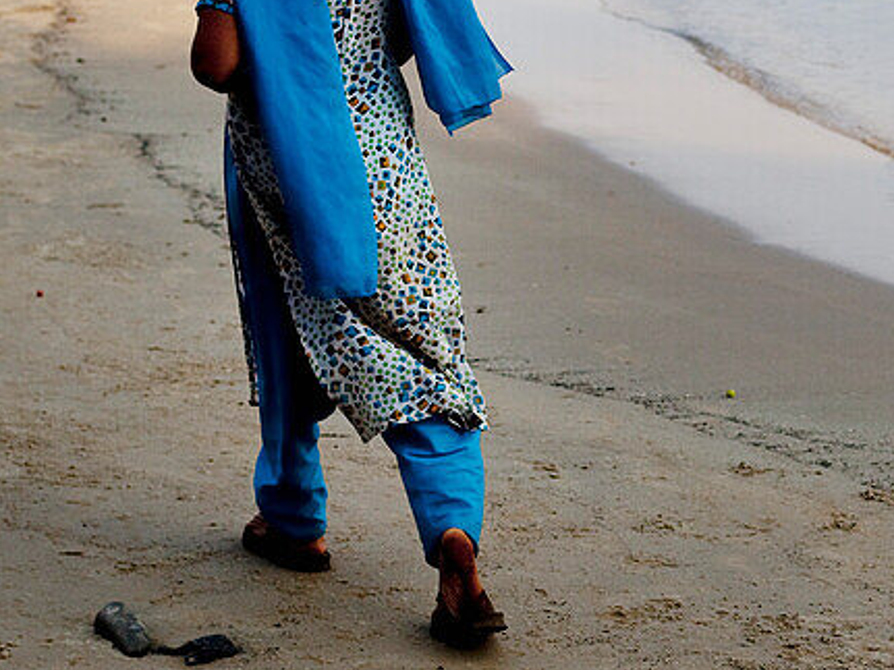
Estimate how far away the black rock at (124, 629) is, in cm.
354.7
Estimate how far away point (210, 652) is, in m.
3.523
